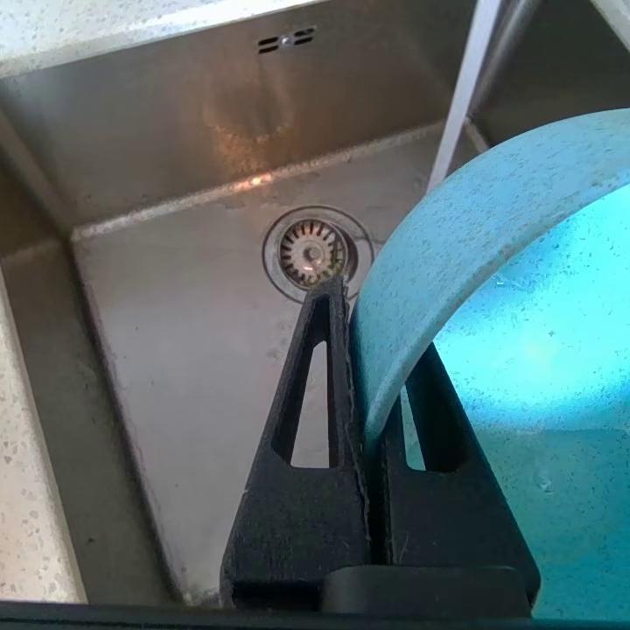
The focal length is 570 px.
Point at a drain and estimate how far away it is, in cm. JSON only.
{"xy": [318, 243], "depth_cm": 60.4}
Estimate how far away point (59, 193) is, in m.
0.529
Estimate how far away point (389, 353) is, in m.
0.097
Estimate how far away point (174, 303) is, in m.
0.570
